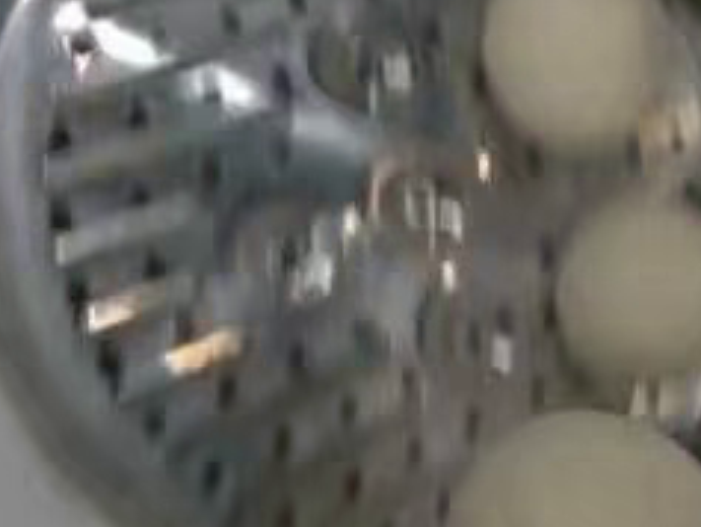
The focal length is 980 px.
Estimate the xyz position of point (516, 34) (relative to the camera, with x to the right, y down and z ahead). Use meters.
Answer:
(0.061, -0.082, 0.356)

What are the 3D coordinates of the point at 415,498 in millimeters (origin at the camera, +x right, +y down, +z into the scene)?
(23, 83, 343)

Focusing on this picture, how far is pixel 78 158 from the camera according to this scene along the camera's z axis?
0.331 meters

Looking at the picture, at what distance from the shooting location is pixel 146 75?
343 mm

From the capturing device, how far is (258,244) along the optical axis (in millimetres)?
343

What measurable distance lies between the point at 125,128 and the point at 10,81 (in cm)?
3.4

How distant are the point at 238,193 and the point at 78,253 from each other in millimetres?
54

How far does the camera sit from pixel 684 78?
39.0 cm

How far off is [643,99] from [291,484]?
0.191 metres

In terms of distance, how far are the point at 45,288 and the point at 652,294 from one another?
0.196m

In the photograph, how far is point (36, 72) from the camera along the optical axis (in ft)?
1.087

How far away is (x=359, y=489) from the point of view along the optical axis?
0.338m

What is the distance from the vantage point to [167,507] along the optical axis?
12.45 inches

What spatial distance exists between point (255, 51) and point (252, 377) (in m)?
0.112

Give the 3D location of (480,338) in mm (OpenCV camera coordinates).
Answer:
(49, 28, 360)

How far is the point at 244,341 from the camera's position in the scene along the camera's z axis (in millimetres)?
336

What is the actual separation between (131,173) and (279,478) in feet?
0.357

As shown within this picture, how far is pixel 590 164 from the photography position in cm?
38.3
